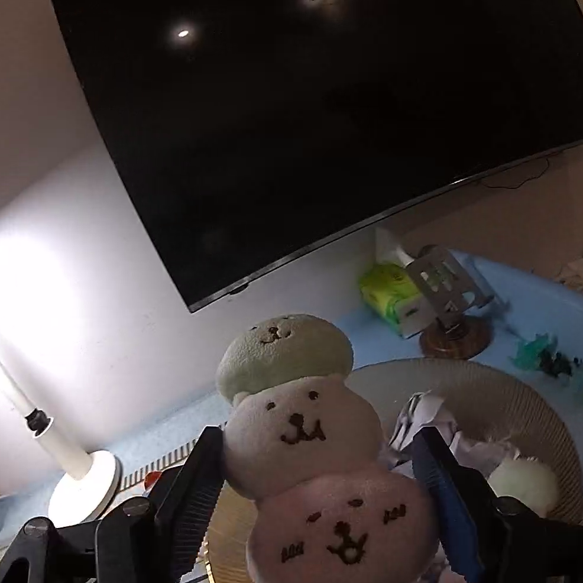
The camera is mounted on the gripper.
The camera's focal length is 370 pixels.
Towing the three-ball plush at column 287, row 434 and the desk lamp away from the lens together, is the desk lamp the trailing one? no
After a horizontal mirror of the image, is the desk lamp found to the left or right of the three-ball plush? right
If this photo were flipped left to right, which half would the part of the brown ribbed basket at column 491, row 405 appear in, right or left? left
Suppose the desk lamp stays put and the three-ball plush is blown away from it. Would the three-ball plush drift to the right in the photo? yes
